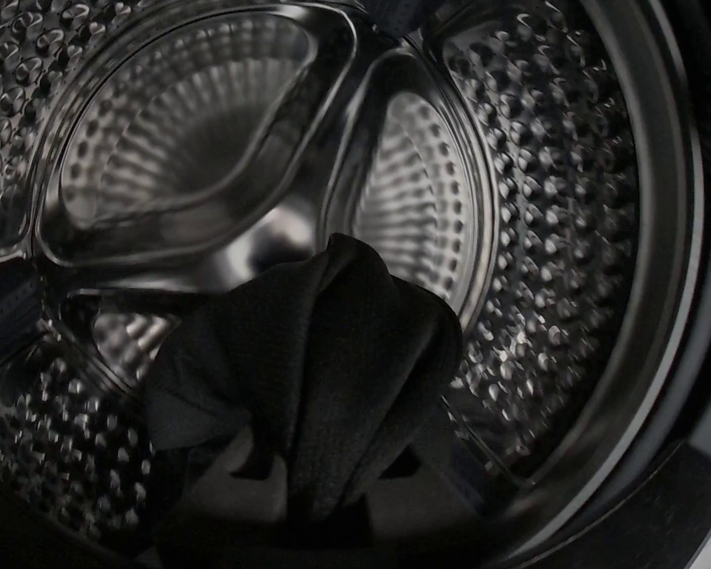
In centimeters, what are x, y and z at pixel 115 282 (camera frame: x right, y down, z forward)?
(-22.5, 0.7, 18.6)

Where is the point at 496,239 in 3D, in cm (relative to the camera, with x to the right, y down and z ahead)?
(16.5, -4.8, 28.8)

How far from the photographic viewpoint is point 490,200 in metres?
0.279

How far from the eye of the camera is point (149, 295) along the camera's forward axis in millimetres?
197

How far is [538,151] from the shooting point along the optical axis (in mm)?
201

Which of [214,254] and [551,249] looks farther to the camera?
[551,249]

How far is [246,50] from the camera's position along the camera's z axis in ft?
0.503

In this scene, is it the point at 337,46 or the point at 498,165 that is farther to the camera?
the point at 498,165

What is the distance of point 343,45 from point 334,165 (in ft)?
0.417

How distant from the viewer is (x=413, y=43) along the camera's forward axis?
0.198 m

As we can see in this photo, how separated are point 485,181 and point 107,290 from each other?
1.374ft

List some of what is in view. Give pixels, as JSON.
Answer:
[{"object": "bunched black garment", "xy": [315, 362]}, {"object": "perforated steel drum", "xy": [184, 109]}]

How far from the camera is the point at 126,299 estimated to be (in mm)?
195

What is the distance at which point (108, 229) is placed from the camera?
0.551 feet

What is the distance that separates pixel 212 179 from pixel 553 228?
308 millimetres

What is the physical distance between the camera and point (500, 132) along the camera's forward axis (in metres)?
0.225

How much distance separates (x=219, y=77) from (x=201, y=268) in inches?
6.27

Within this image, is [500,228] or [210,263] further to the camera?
[500,228]
